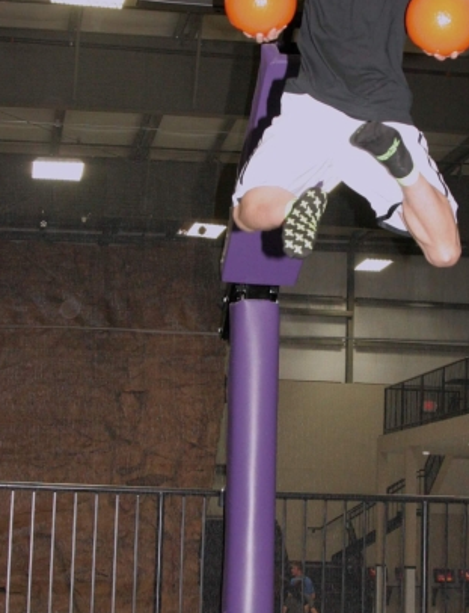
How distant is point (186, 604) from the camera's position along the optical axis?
215 inches

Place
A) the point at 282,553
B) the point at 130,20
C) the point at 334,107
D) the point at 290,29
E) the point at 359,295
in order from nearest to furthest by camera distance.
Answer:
the point at 334,107 → the point at 290,29 → the point at 282,553 → the point at 130,20 → the point at 359,295

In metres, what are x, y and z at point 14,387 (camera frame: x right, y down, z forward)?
(-1.06, 0.39, 5.57)

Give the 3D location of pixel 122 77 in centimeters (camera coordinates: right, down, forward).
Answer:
(-53, -110, 555)

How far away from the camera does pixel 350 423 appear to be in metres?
6.55

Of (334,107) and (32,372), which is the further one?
(32,372)

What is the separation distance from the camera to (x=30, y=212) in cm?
558

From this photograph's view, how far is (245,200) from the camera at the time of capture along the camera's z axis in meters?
2.59

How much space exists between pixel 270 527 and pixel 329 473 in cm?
242

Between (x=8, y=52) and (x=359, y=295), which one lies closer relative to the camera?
(x=8, y=52)

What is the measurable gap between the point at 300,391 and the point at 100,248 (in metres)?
1.56

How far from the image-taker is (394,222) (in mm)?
2672

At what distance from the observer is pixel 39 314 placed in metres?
5.51

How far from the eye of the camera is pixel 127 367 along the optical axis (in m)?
5.62

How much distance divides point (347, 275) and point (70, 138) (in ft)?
6.07

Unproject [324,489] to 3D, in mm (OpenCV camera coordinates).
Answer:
(509, 1033, 6352)

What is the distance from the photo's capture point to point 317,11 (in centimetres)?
257

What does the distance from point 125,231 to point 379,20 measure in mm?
3295

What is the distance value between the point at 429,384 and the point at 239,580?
3252mm

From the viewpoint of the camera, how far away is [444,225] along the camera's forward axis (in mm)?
2535

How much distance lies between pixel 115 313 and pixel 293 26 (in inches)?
94.0

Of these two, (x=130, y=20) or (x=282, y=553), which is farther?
(x=130, y=20)

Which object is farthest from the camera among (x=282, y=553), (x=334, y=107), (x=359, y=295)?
(x=359, y=295)
